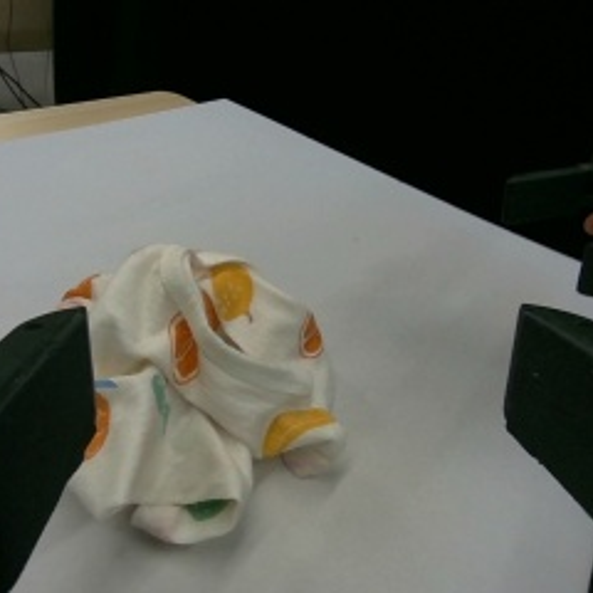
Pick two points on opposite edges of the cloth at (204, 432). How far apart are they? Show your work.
Physical span ≈ 12.6 cm
Edges: (195, 250), (210, 537)
Span in the image = √((210 − 195)² + (537 − 250)²) = 287 px
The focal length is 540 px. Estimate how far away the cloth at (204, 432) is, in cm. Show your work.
Depth = focal length × physical span / span in the image = 540 × 12.6 / 287 = 23.7 cm
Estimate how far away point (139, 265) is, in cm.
23.1
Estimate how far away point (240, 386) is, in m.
0.227
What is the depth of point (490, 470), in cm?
27.9
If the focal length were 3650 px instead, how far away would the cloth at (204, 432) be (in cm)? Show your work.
Depth = focal length × physical span / span in the image = 3650 × 12.6 / 287 = 160.2 cm
